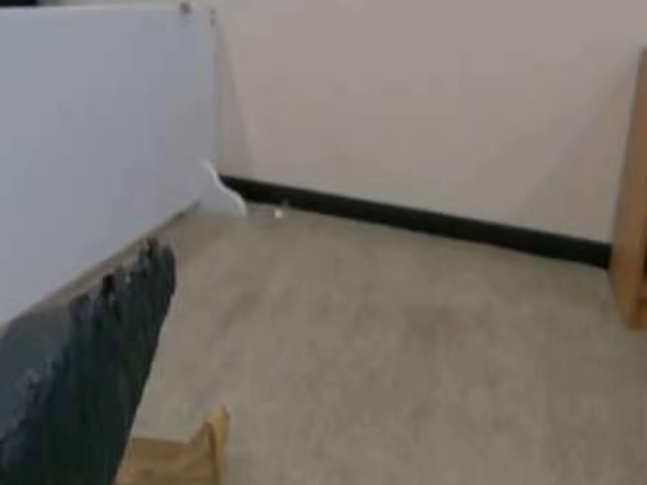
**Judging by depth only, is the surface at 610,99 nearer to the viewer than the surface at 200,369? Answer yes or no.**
No

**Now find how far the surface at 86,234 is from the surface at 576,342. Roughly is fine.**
1.0 m

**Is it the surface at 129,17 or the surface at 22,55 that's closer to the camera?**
The surface at 22,55

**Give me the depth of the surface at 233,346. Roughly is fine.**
1.2 m

